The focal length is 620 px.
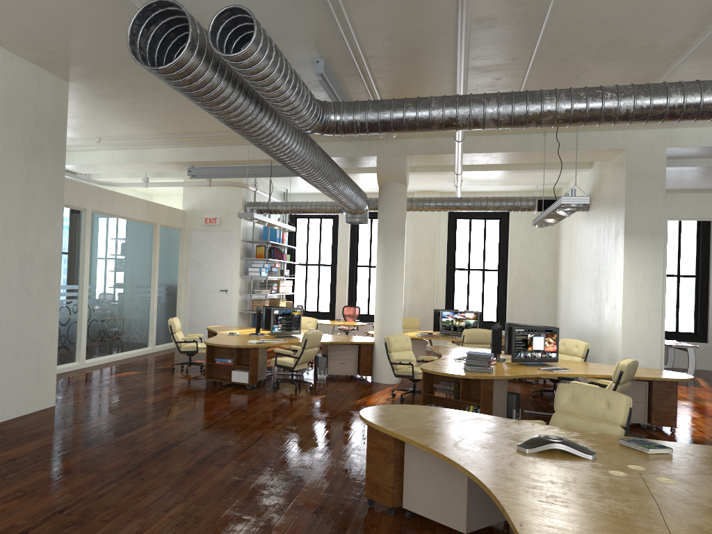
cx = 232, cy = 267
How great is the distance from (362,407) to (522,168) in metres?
6.88

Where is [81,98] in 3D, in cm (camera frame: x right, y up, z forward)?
(-227, 253, 925)

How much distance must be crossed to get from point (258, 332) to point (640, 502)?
8.52 meters

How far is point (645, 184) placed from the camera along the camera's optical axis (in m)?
9.76

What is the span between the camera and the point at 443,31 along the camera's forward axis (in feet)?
20.7

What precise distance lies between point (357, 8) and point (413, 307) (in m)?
12.6

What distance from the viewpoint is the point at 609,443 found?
14.9 ft

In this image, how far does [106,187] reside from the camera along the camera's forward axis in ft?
58.2

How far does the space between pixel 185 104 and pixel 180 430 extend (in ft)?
15.9

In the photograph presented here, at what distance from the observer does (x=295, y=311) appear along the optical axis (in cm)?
1183

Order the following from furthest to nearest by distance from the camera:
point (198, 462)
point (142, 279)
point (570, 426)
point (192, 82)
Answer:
1. point (142, 279)
2. point (198, 462)
3. point (570, 426)
4. point (192, 82)

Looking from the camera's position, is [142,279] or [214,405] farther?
[142,279]

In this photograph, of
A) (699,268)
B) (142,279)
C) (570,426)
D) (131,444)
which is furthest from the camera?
(699,268)

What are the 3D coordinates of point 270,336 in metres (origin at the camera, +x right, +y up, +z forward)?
(0.73, -1.33, 11.83)

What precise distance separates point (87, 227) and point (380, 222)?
553cm

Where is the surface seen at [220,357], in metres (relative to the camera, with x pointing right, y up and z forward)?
(-0.22, -1.56, 10.67)

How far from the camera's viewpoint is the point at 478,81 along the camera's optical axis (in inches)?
306

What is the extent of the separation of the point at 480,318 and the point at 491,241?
39.4 feet

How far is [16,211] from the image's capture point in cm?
755

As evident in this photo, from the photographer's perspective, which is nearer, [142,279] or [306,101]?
[306,101]

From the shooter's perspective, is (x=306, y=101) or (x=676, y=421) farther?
(x=676, y=421)

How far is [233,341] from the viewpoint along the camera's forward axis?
10.7 metres

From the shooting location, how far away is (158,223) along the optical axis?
14514 millimetres
